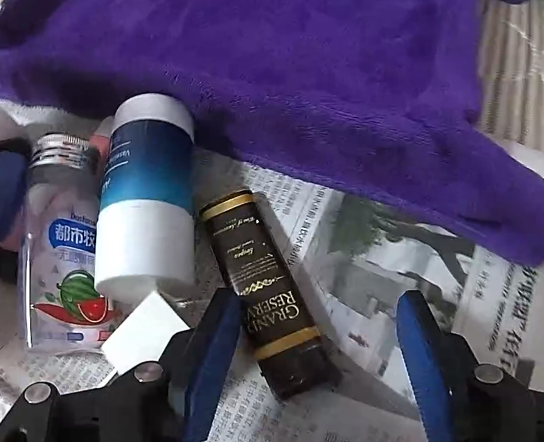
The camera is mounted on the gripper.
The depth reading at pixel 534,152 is 14.5 centimetres.
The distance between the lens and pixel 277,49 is 18.6 centimetres.
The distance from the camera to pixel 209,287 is 14.3 centimetres.
